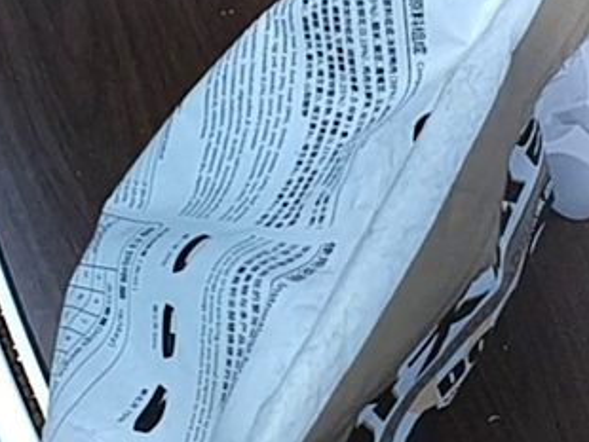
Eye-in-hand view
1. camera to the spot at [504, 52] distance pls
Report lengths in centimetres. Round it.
16 cm.
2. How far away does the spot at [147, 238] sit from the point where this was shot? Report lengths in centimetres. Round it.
23 cm.
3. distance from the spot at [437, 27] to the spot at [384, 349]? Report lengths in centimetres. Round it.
12 cm.
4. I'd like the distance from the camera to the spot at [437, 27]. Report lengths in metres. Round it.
0.20 m.
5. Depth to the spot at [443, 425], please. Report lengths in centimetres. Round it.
40 cm.
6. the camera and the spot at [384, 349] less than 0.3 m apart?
Yes.
